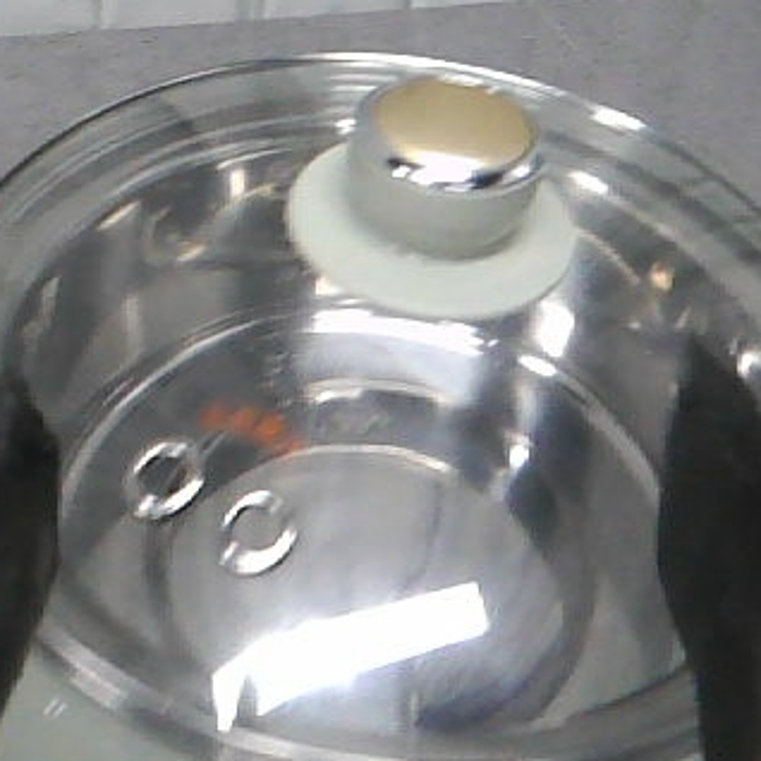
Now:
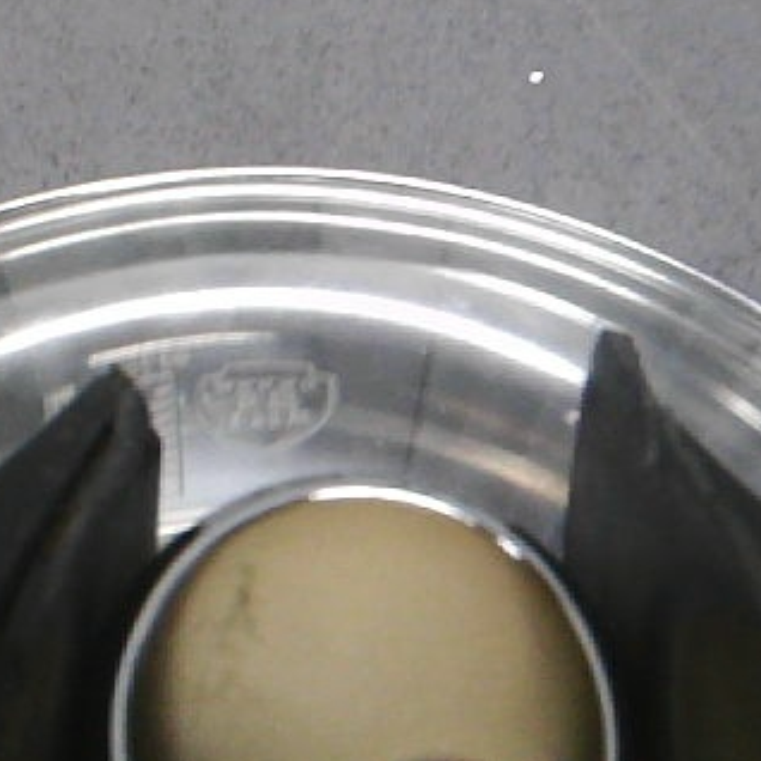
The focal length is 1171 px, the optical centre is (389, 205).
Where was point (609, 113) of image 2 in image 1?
hidden
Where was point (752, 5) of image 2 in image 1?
[722, 75]
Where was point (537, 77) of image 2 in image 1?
hidden
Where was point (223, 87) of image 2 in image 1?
hidden
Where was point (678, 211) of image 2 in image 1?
hidden
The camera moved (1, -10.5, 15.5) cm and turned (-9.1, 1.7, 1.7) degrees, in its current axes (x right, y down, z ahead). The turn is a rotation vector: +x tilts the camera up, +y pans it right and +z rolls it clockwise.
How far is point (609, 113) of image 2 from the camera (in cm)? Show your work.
Same point in image 1: hidden, so can't triangulate
Depth ~ 47.0 cm
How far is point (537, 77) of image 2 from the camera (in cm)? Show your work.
Same point in image 1: hidden, so can't triangulate
Depth ~ 48.1 cm
